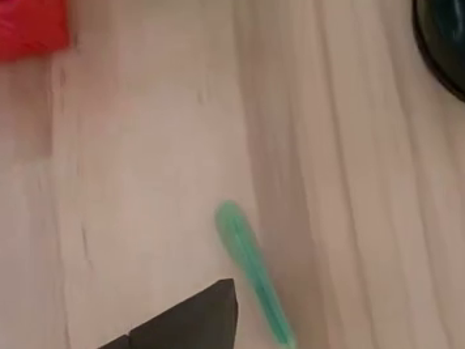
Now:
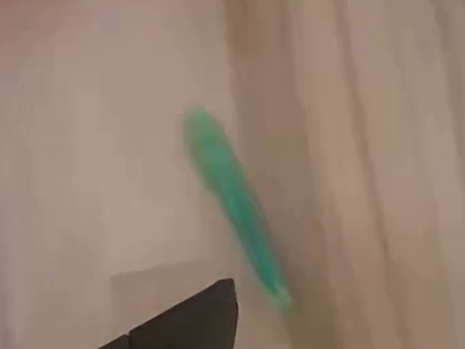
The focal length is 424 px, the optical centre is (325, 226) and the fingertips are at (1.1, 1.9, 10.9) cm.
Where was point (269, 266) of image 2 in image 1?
[281, 320]
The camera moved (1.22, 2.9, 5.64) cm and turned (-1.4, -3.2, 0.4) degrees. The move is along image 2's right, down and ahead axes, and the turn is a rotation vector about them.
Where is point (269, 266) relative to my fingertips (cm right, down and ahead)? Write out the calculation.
Same point in image 1: (281, 320)
Lens distortion: small
Without the rotation = (281, 320) rotated by (1.4, 3.2, -0.4) degrees = (306, 309)
Shift in y = 309 − 266 = 43 px
Pixels from centre = 309 − 226 = 83 px
Depth = (focal length × move down − pixels from centre × move ahead) / shift = (424 × 2.9 − 83 × 5.64) / 43 = (1229.6 − 468.12) / 43 = 761.48 / 43 = 17.7 cm
Right of the camera = (x − centre x) × depth / focal length = (269 − 325) × 17.7 / 424 = -2.3 cm
Down from the camera = (y − centre y) × depth / focal length = (266 − 226) × 17.7 / 424 = 1.7 cm
Offset = (right, down, depth) − fingertips = (-2.3, 1.7, 17.7) − (1.1, 1.9, 10.9) = (-3.4, -0.2, 6.8) cm
Between the fingers? no
